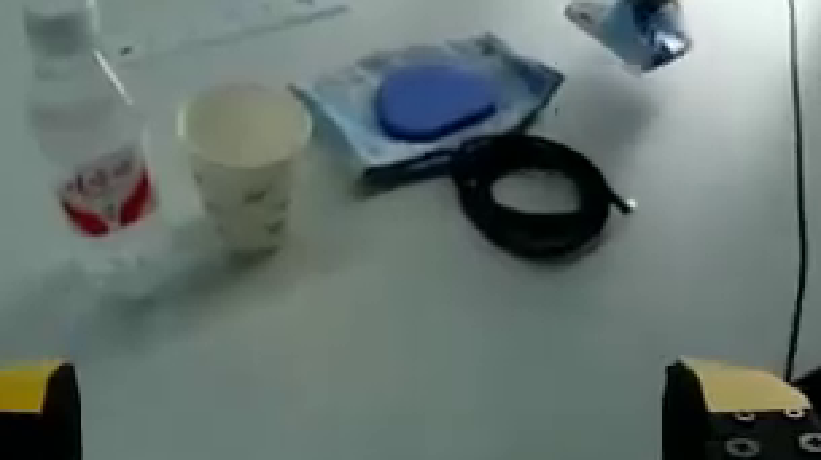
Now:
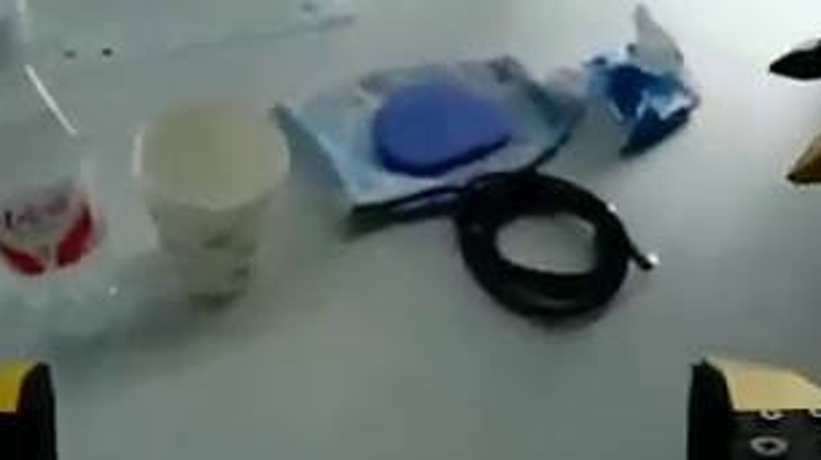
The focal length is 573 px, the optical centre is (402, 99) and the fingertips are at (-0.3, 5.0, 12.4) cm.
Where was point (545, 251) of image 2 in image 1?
[535, 199]
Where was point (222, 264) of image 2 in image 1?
[259, 220]
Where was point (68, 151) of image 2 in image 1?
[131, 123]
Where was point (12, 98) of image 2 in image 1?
[82, 80]
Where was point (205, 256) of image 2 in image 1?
[245, 212]
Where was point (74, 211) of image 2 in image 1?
[135, 174]
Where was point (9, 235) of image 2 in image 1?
[80, 198]
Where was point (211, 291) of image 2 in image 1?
[248, 247]
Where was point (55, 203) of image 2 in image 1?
[121, 166]
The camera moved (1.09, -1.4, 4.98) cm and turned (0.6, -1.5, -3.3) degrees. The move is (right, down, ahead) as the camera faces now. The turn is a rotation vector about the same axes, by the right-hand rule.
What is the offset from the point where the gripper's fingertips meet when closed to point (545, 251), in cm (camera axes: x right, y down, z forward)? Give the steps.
Match in image 1: (535, 199)
Lens distortion: too large to triangulate
Depth ≈ 33.3 cm
Right of the camera ≈ 8.7 cm
Down from the camera ≈ 9.3 cm
Offset = (right, down, depth) − fingertips = (8.7, 9.3, 33.3) − (-0.3, 5.0, 12.4) = (9.0, 4.3, 20.9) cm
Between the fingers? no
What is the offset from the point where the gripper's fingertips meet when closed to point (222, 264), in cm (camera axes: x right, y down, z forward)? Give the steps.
Match in image 1: (259, 220)
Lens distortion: too large to triangulate
Depth ≈ 26.6 cm
Right of the camera ≈ -9.0 cm
Down from the camera ≈ 8.2 cm
Offset = (right, down, depth) − fingertips = (-9.0, 8.2, 26.6) − (-0.3, 5.0, 12.4) = (-8.7, 3.2, 14.2) cm
Between the fingers? no
